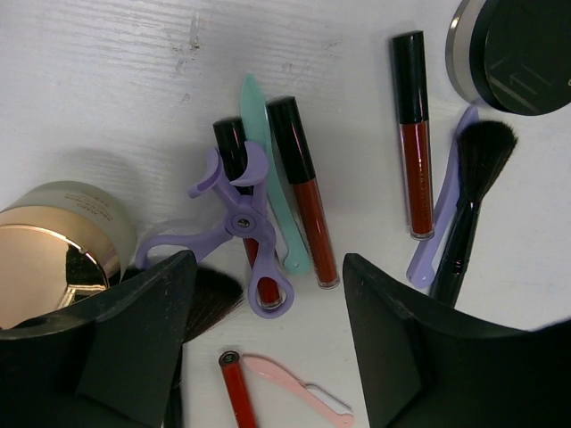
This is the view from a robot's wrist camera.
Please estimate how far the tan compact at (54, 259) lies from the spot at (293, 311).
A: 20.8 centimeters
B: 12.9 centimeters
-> B
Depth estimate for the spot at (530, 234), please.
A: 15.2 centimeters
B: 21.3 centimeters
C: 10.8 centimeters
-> B
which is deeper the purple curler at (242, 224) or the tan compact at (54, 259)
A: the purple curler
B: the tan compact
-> A
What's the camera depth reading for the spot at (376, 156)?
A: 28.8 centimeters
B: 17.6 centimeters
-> B
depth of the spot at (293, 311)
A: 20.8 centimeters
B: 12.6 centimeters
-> A
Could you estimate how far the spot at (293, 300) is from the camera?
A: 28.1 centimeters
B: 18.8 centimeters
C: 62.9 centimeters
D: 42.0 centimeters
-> B
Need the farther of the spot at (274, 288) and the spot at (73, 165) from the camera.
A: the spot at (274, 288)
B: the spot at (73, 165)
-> A
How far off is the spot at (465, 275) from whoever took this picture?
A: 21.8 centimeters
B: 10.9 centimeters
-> A
